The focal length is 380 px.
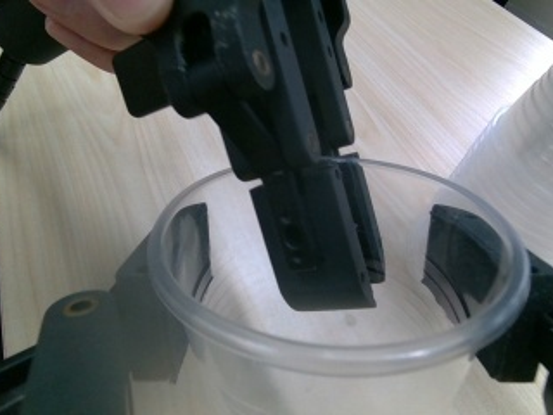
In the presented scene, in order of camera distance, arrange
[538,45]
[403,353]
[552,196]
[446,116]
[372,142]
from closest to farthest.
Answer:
[403,353] < [552,196] < [372,142] < [446,116] < [538,45]

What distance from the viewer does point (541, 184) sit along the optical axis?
0.459 ft

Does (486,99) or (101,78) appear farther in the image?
(486,99)

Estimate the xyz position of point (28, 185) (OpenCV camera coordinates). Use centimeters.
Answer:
(-14.4, -1.3, 22.0)

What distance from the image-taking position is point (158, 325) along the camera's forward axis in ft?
0.24

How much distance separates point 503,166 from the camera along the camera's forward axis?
0.497 ft

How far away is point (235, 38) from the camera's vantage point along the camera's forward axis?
0.07 m

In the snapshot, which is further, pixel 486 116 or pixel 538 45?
pixel 538 45

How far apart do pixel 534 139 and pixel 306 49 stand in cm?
9.5

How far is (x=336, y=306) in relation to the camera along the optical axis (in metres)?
0.08

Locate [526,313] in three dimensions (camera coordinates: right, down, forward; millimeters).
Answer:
(49, 21, 72)

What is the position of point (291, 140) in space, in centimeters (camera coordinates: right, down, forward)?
(0.3, -1.6, 8.8)

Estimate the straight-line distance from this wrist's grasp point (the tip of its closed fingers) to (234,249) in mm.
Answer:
44

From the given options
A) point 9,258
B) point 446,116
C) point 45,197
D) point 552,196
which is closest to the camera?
point 552,196

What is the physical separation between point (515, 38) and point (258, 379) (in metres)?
0.53

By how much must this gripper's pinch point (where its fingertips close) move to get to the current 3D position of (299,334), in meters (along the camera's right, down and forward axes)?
(0.000, 0.056, 0.071)

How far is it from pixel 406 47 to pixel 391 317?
309 mm

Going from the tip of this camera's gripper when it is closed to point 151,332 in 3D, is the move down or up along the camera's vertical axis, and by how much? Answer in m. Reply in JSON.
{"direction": "down", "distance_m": 0.018}

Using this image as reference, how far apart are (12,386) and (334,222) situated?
6.3 cm

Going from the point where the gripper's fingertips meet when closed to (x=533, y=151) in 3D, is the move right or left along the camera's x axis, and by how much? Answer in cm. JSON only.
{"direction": "right", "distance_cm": 8.6}

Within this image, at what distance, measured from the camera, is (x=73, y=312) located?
0.07 meters

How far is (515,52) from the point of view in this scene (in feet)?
1.39

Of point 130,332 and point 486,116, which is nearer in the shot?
point 130,332

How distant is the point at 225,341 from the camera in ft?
0.21

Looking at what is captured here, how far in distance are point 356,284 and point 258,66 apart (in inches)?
1.93

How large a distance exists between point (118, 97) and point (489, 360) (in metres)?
0.28

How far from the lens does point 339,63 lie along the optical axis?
13.1cm
